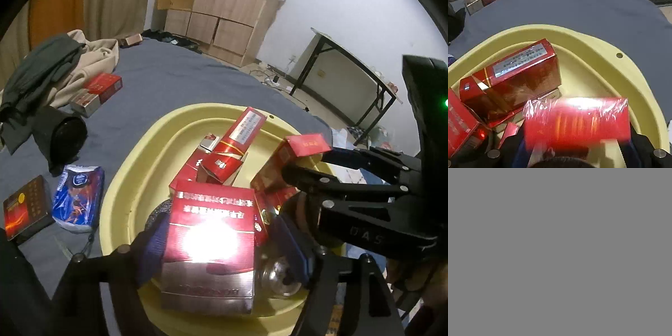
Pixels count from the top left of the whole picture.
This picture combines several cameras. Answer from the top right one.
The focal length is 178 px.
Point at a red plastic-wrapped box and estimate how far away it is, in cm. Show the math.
Position in the image: (579, 124)
Edge pixels: (575, 97), (577, 148)
Span in pixels = sqrt((577 - 575)^2 + (148 - 97)^2) = 51 px
Real span ≈ 2.9 cm
Distance = focal length * real span / span in pixels = 178 * 2.9 / 51 = 10.1 cm
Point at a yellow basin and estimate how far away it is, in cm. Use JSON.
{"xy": [633, 79], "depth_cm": 17.1}
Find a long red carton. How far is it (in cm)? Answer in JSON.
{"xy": [516, 76], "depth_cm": 13.4}
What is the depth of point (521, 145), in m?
0.09
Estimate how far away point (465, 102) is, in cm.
12.3
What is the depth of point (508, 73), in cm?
13.3
